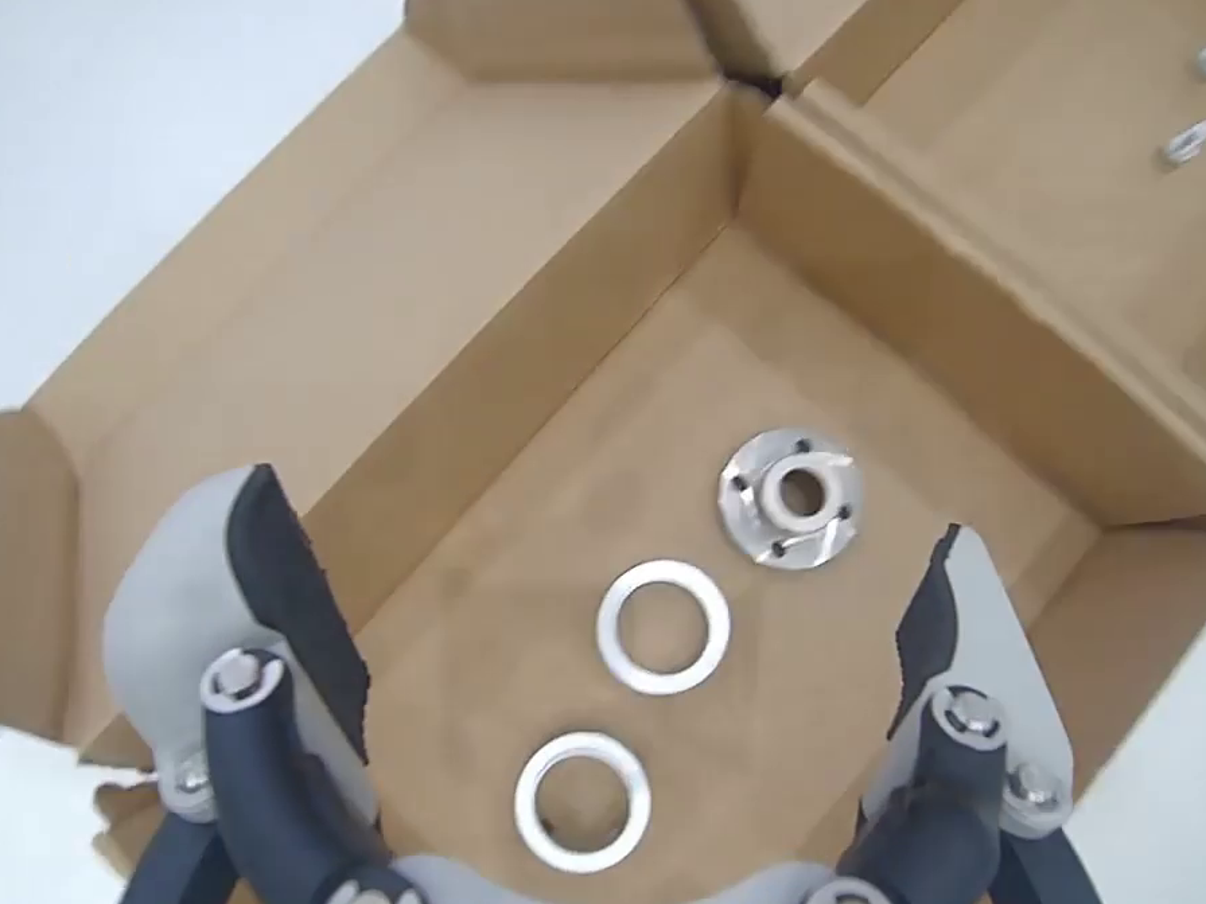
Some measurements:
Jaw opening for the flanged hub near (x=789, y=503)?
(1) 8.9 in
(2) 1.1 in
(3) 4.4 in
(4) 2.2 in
4

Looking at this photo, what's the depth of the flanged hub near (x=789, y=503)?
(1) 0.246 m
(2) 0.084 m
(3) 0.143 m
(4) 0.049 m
1

